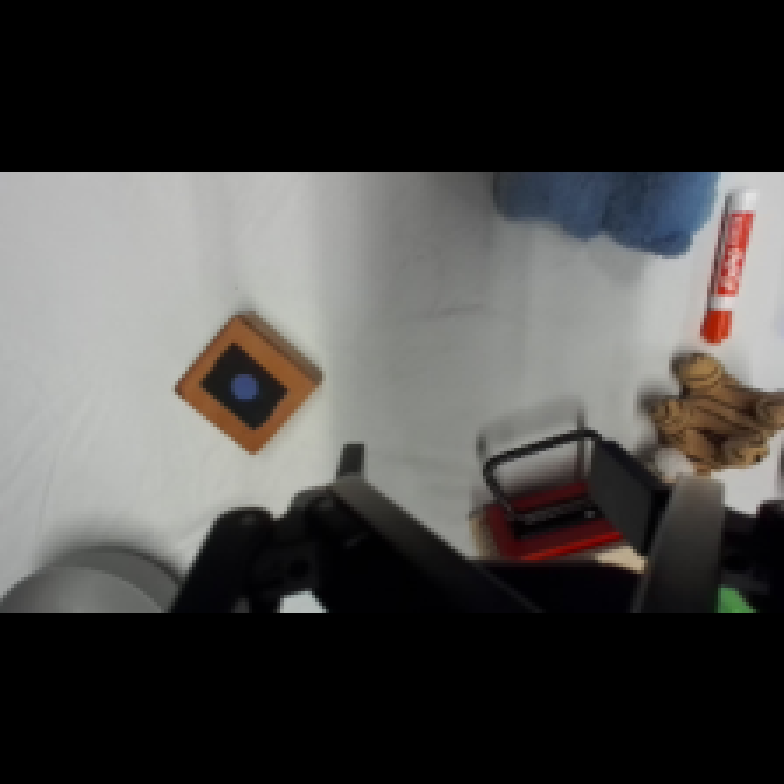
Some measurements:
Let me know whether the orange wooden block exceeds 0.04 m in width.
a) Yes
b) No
a
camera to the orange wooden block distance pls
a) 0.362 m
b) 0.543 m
a
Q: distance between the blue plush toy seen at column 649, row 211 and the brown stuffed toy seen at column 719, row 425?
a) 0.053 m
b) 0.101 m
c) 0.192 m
c
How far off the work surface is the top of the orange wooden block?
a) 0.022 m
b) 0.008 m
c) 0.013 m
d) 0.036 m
d
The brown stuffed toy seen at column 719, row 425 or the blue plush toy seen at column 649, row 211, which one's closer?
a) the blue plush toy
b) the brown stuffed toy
a
